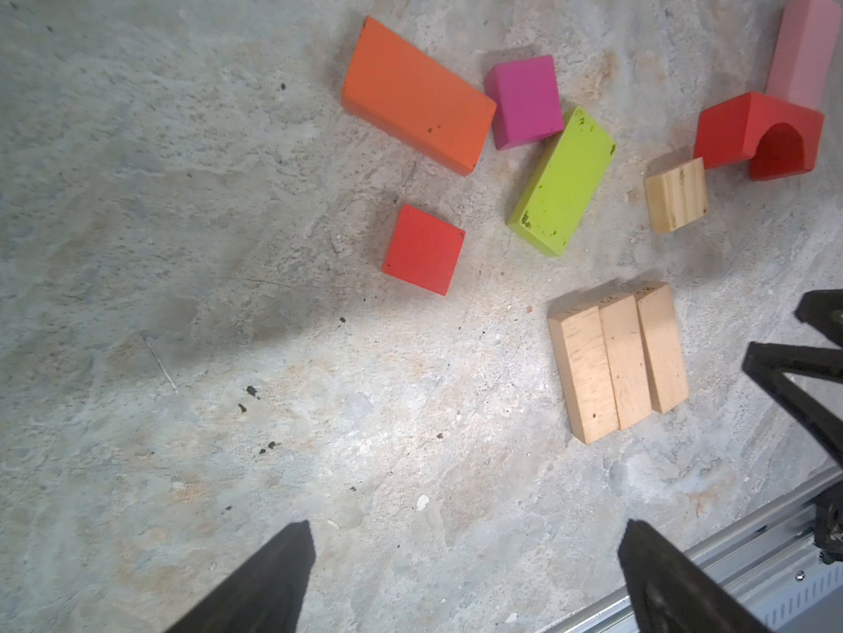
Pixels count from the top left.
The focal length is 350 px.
From which side of the photo should a sideways-moving cover start so that the lime-green brick at [567, 176] stays visible longer than the orange brick at [399, 90], left or right? Left.
Imagine arms parked at each side of the frame. Which arm, right or left, would need to stretch more to reach the lime-green brick at [567, 176]? Left.
To fix the centring error on the short tan block at [676, 190], should the camera be rotated left or right? Right.
